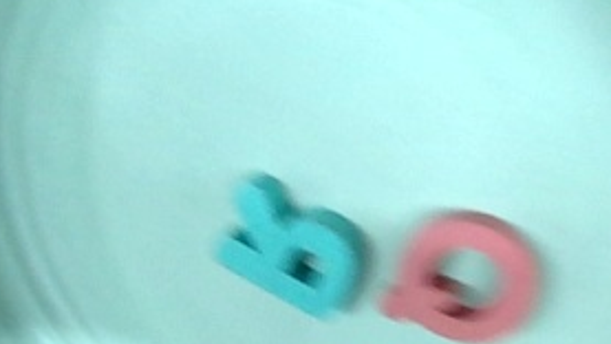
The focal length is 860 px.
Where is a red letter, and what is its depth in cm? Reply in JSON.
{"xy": [468, 276], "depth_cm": 20.5}
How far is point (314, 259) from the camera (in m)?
0.212
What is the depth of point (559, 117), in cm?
18.2
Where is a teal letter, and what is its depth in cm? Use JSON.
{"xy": [292, 248], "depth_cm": 20.7}
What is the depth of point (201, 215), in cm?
21.9
